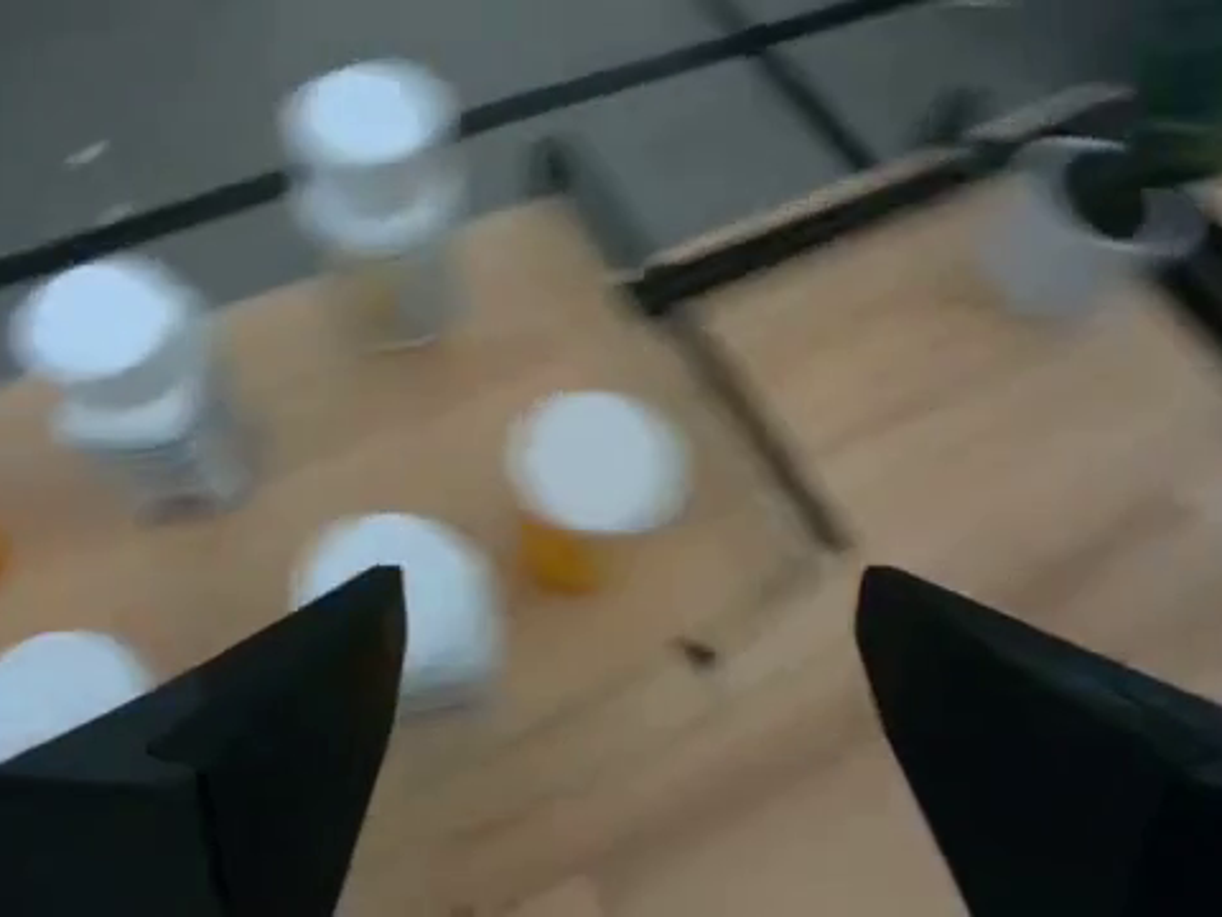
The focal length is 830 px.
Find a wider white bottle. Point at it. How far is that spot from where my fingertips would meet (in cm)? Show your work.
Where the fingertips would meet: at (644, 610), depth ≈ 11.0 cm
Wider white bottle: at (367, 118), depth ≈ 25.0 cm
Forward = object depth − fingertip depth = 25.0 − 11.0 = 14.0 cm
Right of the fingertips ≈ -7.1 cm
Down from the fingertips ≈ -12.5 cm
Total distance = √(forward² + right² + down²) = √(14.0² + (-7.1)² + (-12.5)²) = 20.1 cm
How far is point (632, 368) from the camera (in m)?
0.328
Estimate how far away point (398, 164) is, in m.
0.247
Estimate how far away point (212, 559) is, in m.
0.278
